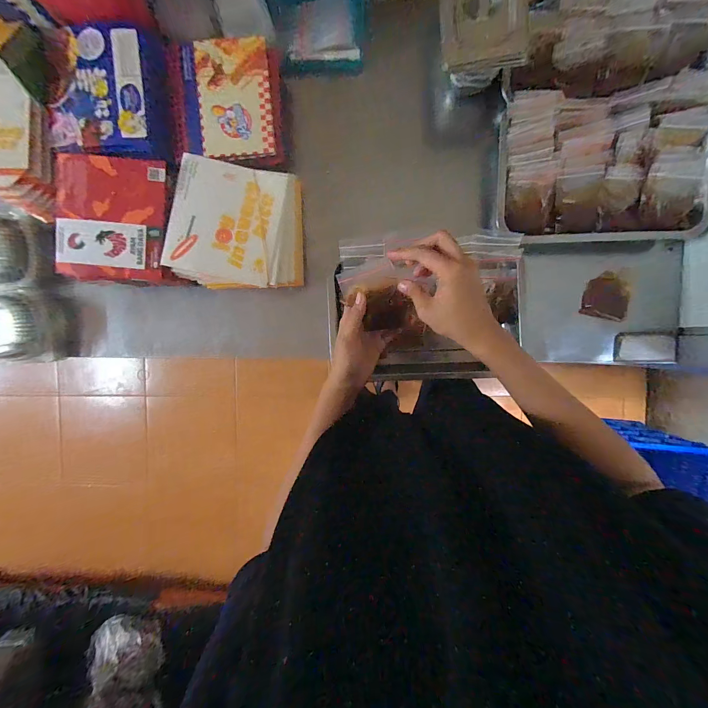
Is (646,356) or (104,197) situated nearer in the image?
(104,197)

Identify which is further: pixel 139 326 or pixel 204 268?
pixel 139 326

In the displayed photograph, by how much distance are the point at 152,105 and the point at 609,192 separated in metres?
0.713

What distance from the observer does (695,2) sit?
47.0 centimetres

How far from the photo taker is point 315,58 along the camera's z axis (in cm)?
55.5

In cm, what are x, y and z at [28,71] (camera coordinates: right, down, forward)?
(-47.2, -40.9, 47.7)

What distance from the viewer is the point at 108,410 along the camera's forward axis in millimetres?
1620

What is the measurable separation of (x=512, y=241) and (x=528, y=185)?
0.101 metres

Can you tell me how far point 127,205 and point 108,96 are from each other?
0.155m

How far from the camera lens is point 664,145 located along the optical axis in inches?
19.63

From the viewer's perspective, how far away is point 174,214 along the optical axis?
49.8cm

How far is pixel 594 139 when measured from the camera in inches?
19.67

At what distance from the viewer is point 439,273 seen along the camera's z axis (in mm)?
349

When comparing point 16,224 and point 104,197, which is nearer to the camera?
point 104,197

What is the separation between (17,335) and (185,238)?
351 millimetres

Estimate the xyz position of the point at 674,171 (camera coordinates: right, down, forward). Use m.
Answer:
(0.483, -0.275, 0.496)

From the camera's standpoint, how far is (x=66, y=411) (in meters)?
1.505

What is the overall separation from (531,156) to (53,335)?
33.98 inches

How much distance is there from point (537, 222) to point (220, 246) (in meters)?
0.507

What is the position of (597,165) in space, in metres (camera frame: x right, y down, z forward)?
(0.377, -0.292, 0.509)

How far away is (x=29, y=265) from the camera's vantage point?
0.563 m
